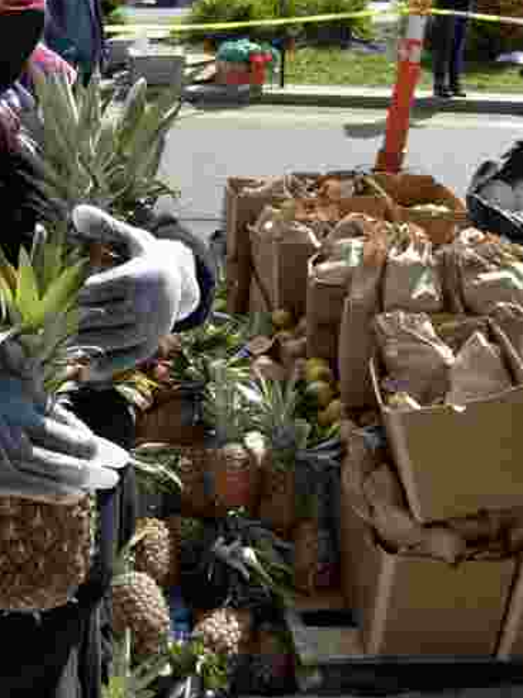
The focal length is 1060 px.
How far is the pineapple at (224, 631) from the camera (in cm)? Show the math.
Edge pixels: (192, 632), (250, 631)
Physical span ≈ 16.8 cm
Apparent span = sqrt((250 - 192)^2 + (632 - 631)^2) = 58 px
Distance = focal length * physical span / apparent span = 1060 * 16.8 / 58 = 307.0 cm
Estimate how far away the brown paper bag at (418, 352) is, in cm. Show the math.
Edge pixels: (419, 312), (420, 404)
Physical span ≈ 26.9 cm
Apparent span = sqrt((420 - 419)^2 + (404 - 312)^2) = 92 px
Distance = focal length * physical span / apparent span = 1060 * 26.9 / 92 = 309.9 cm
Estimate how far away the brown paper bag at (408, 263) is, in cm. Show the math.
Edge pixels: (409, 225), (409, 312)
Physical span ≈ 28.4 cm
Apparent span = 312 - 225 = 87 px
Distance = focal length * physical span / apparent span = 1060 * 28.4 / 87 = 346.0 cm
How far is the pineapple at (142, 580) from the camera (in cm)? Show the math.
Edge pixels: (143, 518), (143, 659)
Physical span ≈ 39.3 cm
Apparent span = 659 - 518 = 141 px
Distance = focal length * physical span / apparent span = 1060 * 39.3 / 141 = 295.4 cm
